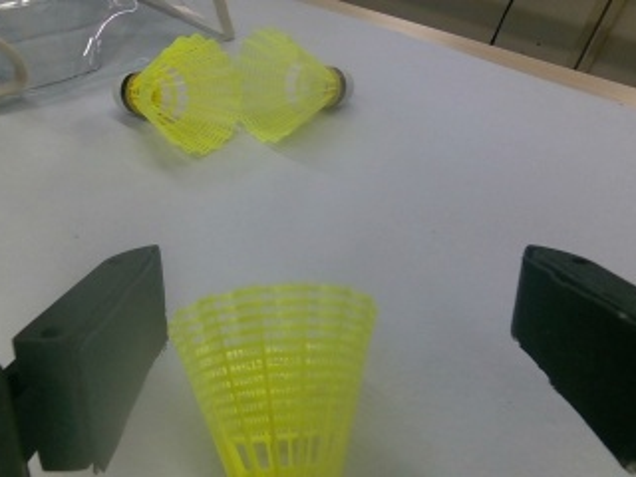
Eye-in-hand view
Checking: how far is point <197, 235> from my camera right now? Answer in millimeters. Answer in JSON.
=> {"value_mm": 207}
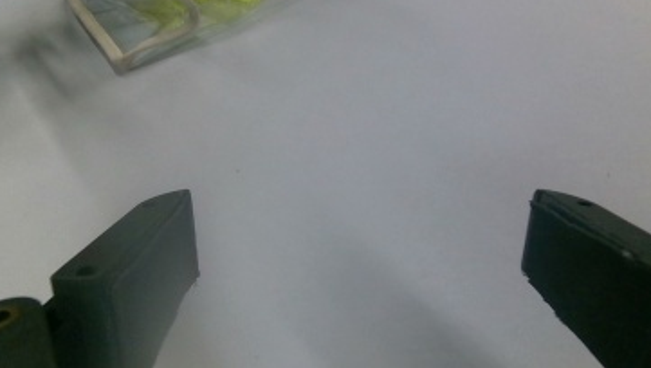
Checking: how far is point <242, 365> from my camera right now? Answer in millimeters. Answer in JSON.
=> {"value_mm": 145}
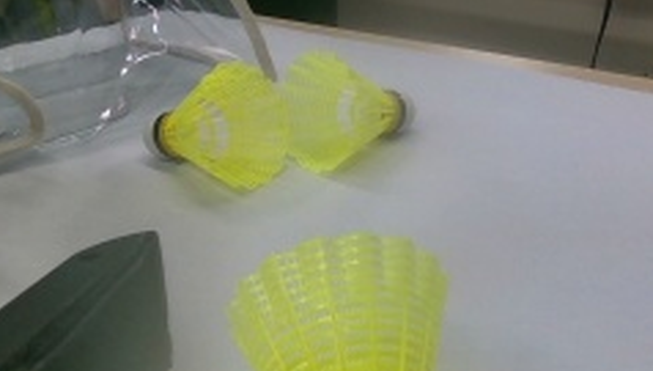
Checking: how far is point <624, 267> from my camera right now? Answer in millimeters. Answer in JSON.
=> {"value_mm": 233}
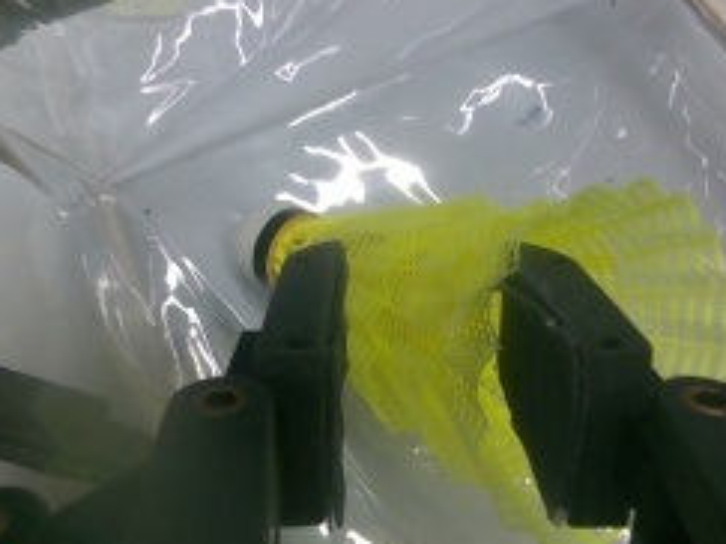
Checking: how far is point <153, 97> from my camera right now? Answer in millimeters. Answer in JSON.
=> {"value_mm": 244}
